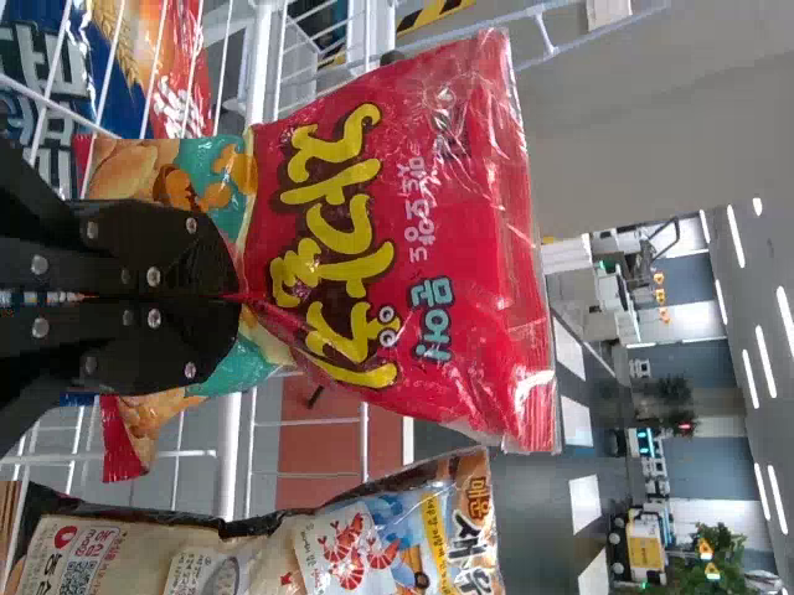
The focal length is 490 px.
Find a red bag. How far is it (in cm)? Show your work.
Location: (392, 267)
Edge pixels: (367, 75), (413, 415)
Size in the image = √((413 − 367)² + (415 − 75)²) = 343 px
Actual size ≈ 13.2 cm
Depth = focal length × actual size / size in the image = 490 × 13.2 / 343 = 18.9 cm
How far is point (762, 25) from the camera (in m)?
1.202
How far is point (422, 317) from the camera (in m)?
0.176
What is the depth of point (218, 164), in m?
0.210
